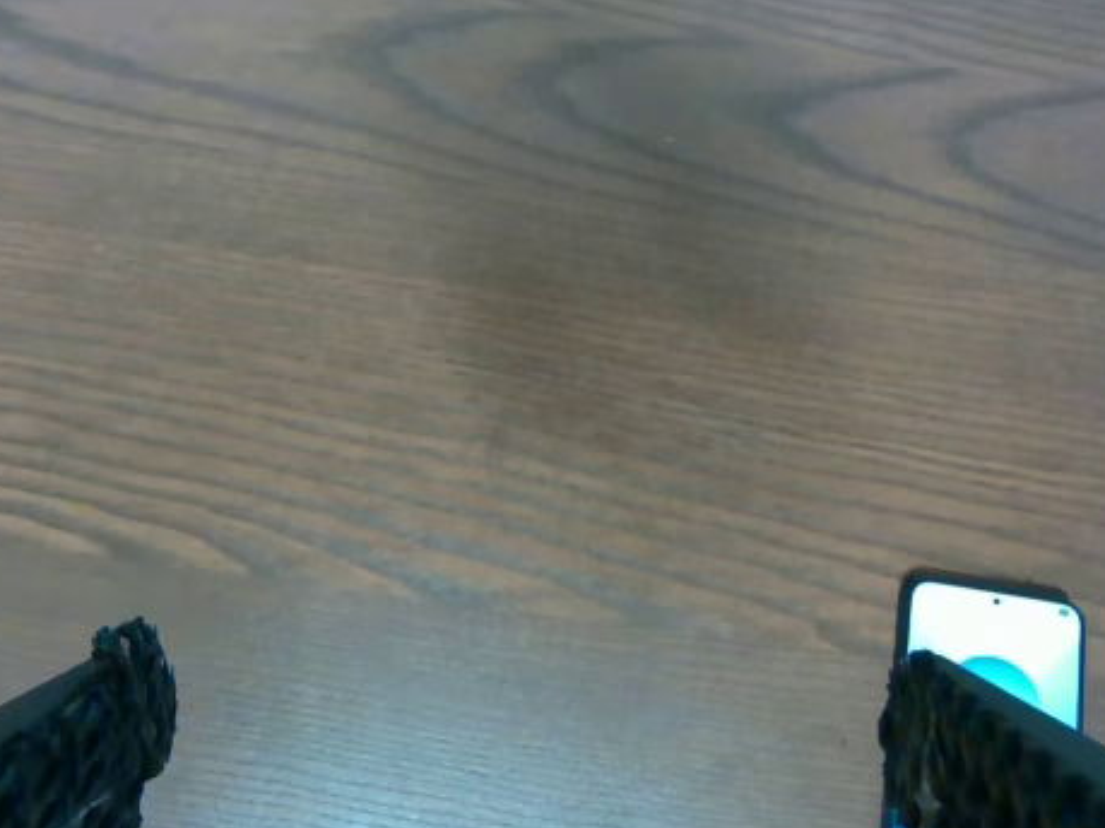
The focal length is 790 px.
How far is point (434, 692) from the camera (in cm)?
32.2
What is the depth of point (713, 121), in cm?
37.7
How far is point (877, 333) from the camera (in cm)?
35.8
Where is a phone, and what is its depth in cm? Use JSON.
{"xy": [995, 624], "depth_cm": 32.3}
